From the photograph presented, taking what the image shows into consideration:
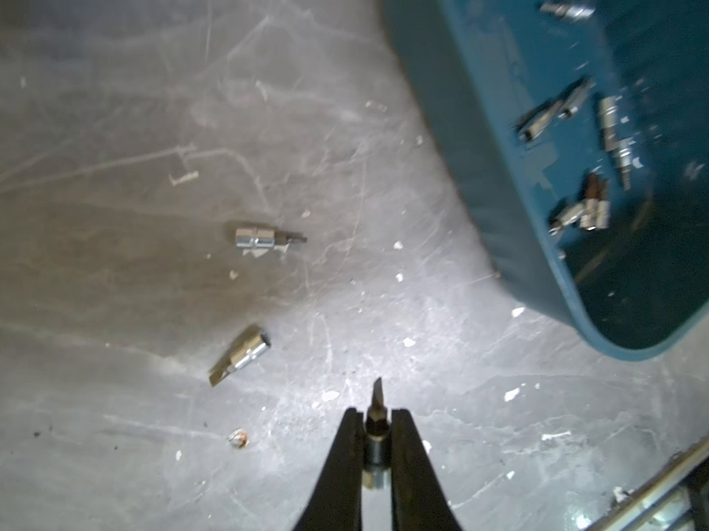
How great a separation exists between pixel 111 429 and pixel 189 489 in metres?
0.048

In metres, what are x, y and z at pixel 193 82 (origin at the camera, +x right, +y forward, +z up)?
(-0.078, 0.148, 0.084)

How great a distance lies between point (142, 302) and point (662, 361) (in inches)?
14.57

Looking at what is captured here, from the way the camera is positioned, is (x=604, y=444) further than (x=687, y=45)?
Yes

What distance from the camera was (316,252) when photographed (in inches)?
6.53

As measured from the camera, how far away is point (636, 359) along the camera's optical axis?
13.5 cm

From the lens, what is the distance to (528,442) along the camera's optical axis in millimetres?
206

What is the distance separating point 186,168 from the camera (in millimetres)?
150

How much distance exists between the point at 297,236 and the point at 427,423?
0.446 feet

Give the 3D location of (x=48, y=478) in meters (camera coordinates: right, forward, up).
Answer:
(-0.141, 0.149, -0.092)

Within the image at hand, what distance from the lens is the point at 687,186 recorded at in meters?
0.183

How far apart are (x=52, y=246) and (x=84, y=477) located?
0.103 m

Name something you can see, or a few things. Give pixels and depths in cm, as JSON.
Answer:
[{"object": "storage box", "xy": [475, 151], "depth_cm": 13.2}]

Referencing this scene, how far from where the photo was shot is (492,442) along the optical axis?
200mm

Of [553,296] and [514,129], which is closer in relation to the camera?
[553,296]

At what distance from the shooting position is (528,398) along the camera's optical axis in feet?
0.668

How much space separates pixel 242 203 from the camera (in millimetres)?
156

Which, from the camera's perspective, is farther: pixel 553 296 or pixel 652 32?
pixel 652 32
